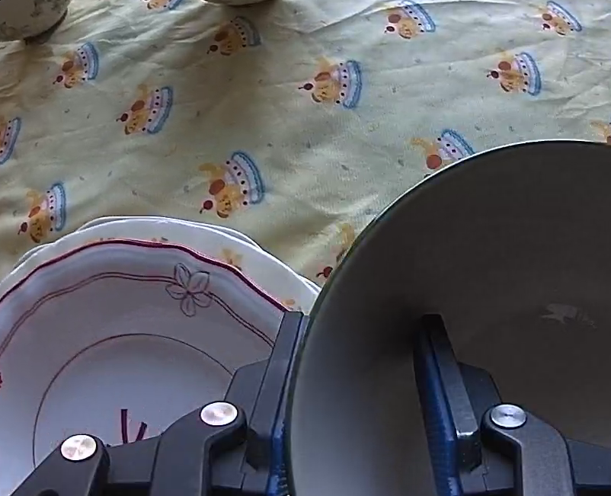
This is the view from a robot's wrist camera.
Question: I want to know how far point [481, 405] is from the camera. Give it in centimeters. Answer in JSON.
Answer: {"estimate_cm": 8.4}

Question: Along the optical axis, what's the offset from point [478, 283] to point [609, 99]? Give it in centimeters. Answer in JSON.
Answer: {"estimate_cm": 13.5}

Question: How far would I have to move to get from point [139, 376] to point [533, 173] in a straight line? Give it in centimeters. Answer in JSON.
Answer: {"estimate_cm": 16.9}

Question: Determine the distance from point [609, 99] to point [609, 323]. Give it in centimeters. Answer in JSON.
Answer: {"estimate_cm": 21.5}

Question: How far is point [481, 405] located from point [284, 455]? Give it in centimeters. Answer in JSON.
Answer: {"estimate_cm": 3.9}

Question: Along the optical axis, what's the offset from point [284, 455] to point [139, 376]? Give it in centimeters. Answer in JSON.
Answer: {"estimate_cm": 10.7}

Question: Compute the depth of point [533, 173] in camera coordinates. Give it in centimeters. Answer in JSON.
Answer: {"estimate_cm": 10.2}

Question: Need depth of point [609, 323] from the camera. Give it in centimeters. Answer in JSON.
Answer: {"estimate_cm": 11.1}

